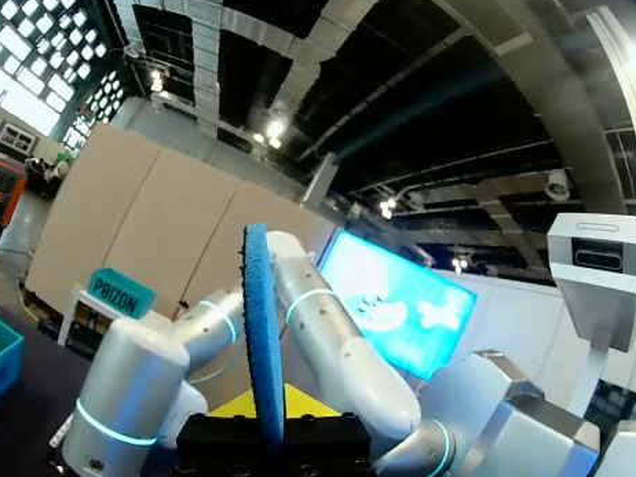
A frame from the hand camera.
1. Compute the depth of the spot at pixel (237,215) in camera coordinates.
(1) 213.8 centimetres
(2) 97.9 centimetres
1
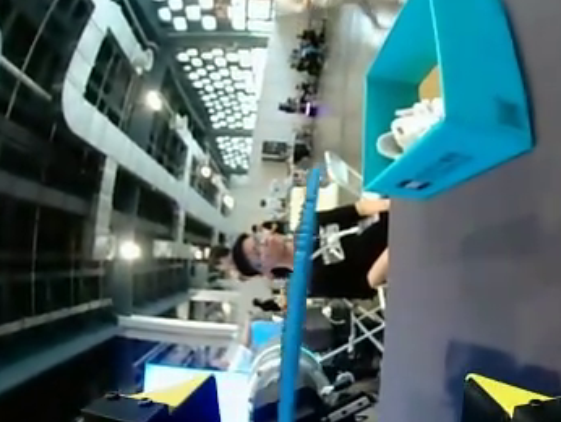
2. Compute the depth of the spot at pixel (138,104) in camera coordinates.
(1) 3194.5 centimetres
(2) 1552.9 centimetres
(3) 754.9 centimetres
3
